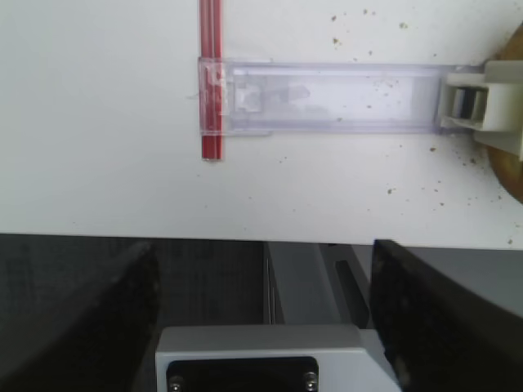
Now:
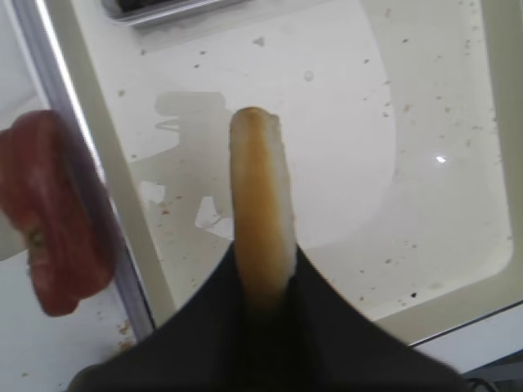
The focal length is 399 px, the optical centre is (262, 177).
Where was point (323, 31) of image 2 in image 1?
out of view
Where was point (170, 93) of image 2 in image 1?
out of view
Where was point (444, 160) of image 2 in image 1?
out of view
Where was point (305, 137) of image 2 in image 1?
out of view
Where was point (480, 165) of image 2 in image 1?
out of view
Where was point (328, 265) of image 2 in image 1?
out of view
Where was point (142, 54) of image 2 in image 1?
out of view
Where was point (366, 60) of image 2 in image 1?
out of view
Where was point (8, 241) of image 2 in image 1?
out of view
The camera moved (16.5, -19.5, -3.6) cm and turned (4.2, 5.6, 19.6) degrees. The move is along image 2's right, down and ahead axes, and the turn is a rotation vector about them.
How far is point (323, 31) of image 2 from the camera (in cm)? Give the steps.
Same point in image 1: out of view, so can't triangulate
Estimated depth ≈ 23.6 cm
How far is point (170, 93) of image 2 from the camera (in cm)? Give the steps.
Same point in image 1: out of view, so can't triangulate
Estimated depth ≈ 22.9 cm
